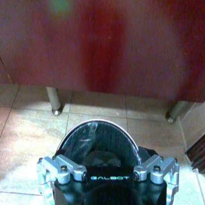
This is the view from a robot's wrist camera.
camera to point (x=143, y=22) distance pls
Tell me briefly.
Looks like 35.7 centimeters.

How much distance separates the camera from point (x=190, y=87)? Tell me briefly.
About 50.4 centimeters.

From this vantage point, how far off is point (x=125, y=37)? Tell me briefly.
38.4 centimeters or so.

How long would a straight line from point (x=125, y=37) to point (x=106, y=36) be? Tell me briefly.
About 5.0 centimeters apart.

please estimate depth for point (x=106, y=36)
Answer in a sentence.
Point (x=106, y=36) sits about 38.3 centimeters away.

